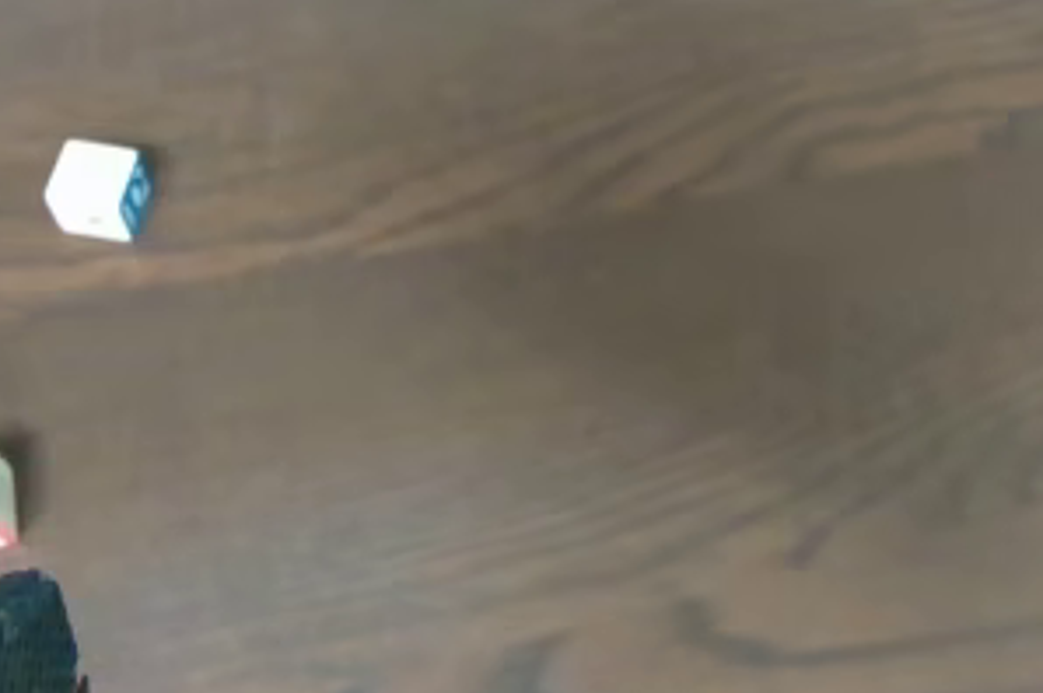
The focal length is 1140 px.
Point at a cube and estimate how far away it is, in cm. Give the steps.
Location: (99, 180)
Edges: (90, 237), (106, 143)
Size in the image = √((106 - 90)² + (237 - 143)²) = 95 px
Actual size ≈ 4.1 cm
Depth = focal length × actual size / size in the image = 1140 × 4.1 / 95 = 49.2 cm
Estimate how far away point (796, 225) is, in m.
0.55
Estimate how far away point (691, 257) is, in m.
0.53
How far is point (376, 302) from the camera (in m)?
0.50
